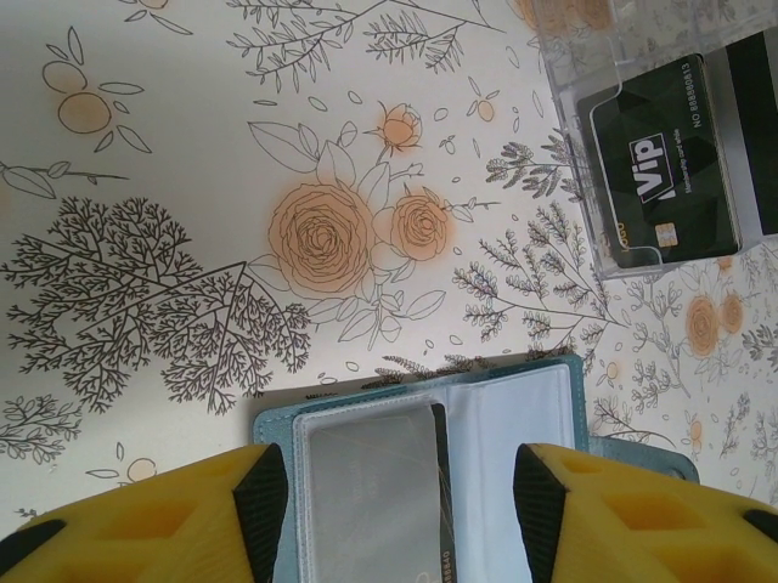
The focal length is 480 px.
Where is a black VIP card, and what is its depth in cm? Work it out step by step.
Location: (649, 134)
Edges: (638, 76), (674, 260)
Apparent size = √((674 - 638)² + (260 - 76)²) = 187 px
Real size ≈ 8.8 cm
Depth = focal length · real size / apparent size = 480 · 8.8 / 187 = 22.6 cm
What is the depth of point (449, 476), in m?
0.180
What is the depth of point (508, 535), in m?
0.197
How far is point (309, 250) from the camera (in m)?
0.164
